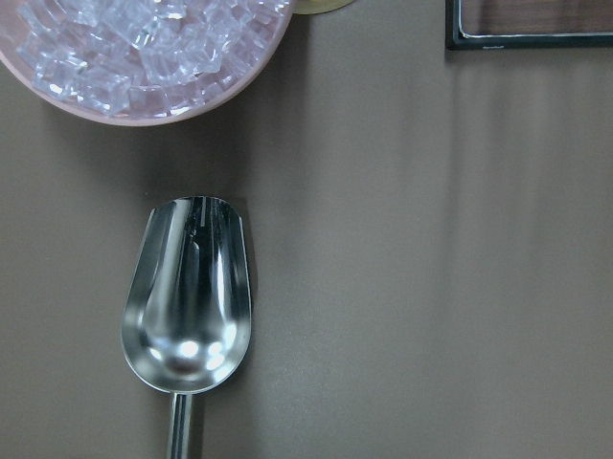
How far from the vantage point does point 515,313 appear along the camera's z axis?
0.366 metres

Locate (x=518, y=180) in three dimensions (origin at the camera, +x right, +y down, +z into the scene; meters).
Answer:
(0.169, -0.038, 0.355)

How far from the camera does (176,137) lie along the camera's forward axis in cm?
35.3

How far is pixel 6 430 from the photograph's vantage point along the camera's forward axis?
379 mm

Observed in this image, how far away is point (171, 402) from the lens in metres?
0.375

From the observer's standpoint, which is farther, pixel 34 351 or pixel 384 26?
pixel 34 351

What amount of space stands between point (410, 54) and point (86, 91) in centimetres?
23.4

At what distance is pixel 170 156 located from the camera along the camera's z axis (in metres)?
0.355

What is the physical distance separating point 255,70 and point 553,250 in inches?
10.82

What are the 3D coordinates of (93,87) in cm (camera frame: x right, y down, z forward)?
(-13.1, -8.6, 27.0)

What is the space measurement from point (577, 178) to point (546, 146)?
0.036m

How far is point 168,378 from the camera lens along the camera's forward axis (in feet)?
1.087

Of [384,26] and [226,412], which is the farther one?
[226,412]

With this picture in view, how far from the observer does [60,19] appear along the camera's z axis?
0.929 feet

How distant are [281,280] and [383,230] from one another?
93 mm

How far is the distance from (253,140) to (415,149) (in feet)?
0.424

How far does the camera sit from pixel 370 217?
359 mm

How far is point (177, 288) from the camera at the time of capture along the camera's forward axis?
0.336 metres

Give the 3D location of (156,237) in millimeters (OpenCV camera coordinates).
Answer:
(-115, 7, 338)

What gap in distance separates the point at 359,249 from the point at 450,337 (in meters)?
0.106
